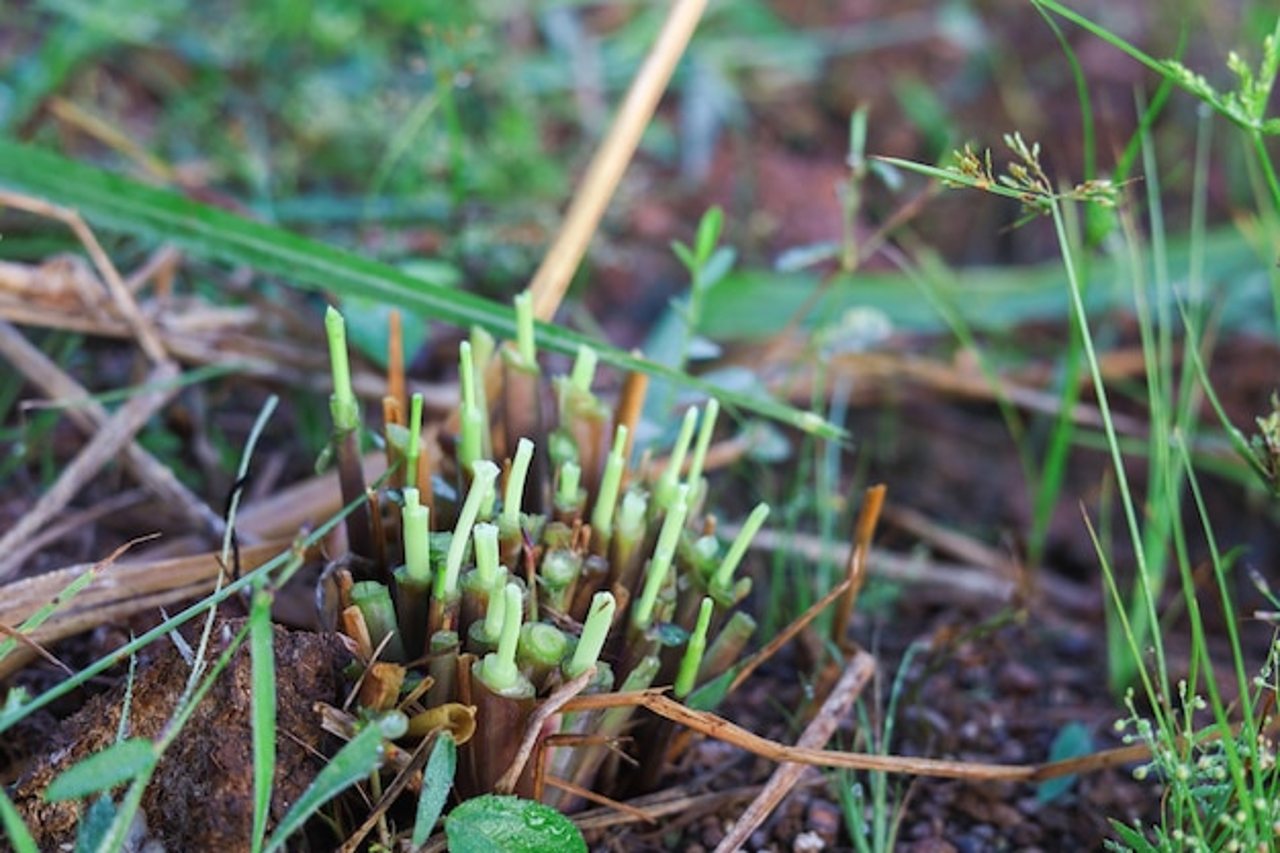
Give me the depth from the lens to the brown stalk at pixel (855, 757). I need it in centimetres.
That's 68.7 centimeters.
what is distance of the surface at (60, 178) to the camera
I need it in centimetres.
It's 81.7 centimeters away.
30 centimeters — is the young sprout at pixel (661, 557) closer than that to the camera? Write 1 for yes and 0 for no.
0
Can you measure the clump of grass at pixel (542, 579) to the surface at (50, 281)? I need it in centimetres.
Straight line: 32.3 centimeters.
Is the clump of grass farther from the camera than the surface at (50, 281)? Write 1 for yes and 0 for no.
0
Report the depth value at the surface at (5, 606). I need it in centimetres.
69.6 centimeters, roughly.
